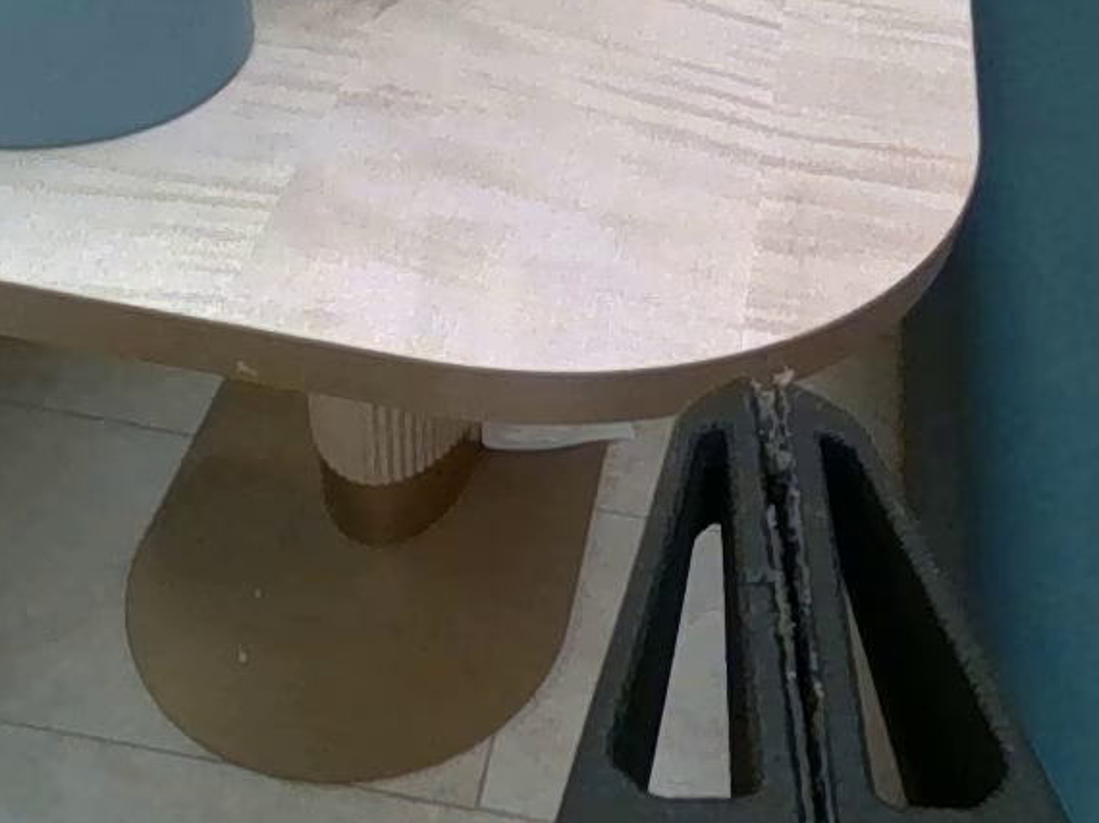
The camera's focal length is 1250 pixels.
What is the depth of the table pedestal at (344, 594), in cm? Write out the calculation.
Real size ≈ 38.8 cm
Opposite edges: (136, 557), (563, 633)
Size in pixels = sqrt((563 - 136)^2 + (633 - 557)^2) = 434 px
Depth = focal length * real size / size in pixels = 1250 * 38.8 / 434 = 111.8 cm
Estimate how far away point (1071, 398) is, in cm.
79.0
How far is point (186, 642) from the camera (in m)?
1.065
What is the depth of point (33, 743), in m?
0.994
